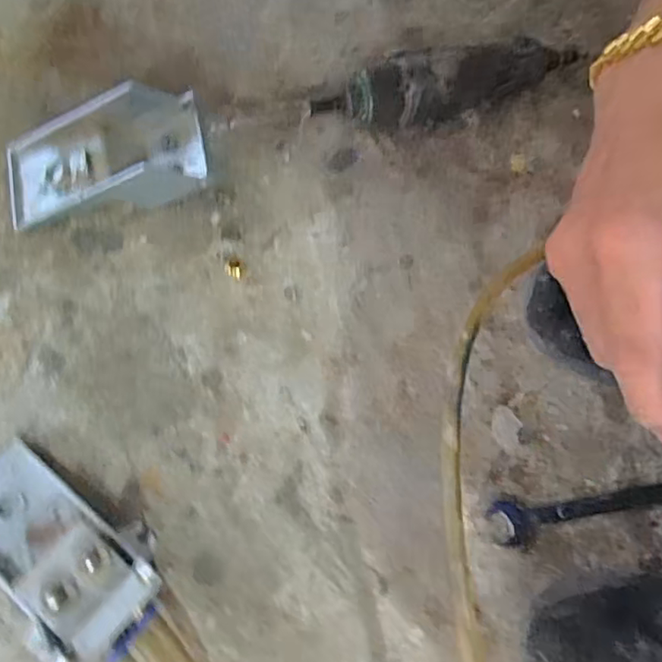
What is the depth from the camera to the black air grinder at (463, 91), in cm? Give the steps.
Edge pixels: (311, 101), (553, 70)
True size parallel to the image plane ≈ 20.2 cm
Size in the image = √((553 - 311)² + (101 - 70)²) = 244 px
Focal length ≈ 580 px
Distance from the camera = focal length × true size / size in the image = 580 × 20.2 / 244 = 48.0 cm
